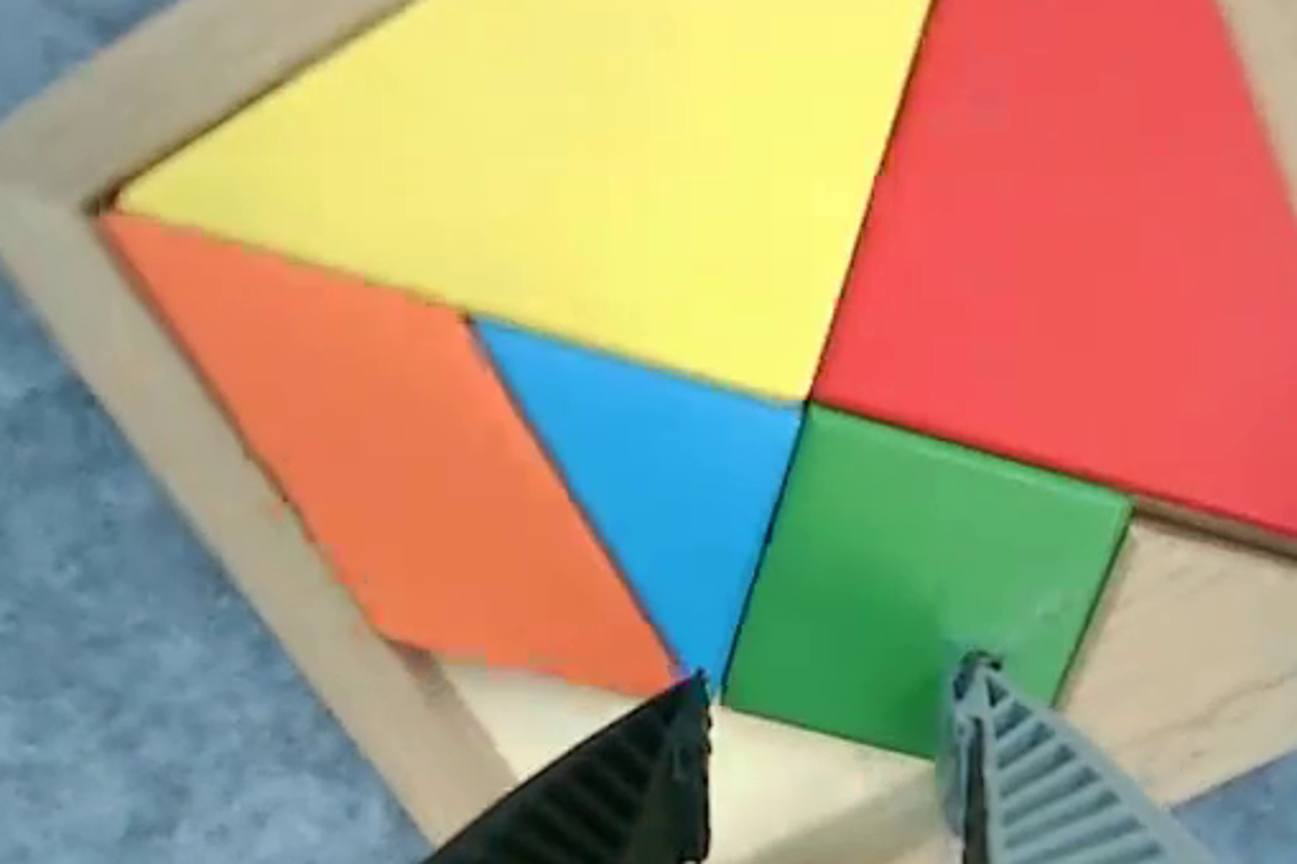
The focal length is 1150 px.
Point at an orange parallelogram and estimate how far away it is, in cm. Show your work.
Pixel: (393, 467)
Edge pixels: (298, 511), (499, 375)
Span in pixels = √((499 − 298)² + (511 − 375)²) = 243 px
True span ≈ 2.6 cm
Distance from the camera = focal length × true span / span in pixels = 1150 × 2.6 / 243 = 12.3 cm
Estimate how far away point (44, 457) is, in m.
0.126
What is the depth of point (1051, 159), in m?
0.108
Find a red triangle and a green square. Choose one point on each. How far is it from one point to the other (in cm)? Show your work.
Red triangle: pixel (1104, 266), depth ≈ 11.1 cm
Green square: pixel (913, 582), depth ≈ 12.2 cm
Gap across the image ≈ 3.5 cm
Depth gap = 12.2 − 11.1 = 1.1 cm
Total distance = √(gap across the image² + depth gap²) = √(3.5² + 1.1²) = 3.7 cm
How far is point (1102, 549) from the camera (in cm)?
12.0
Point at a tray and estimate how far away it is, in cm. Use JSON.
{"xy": [220, 442], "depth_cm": 11.8}
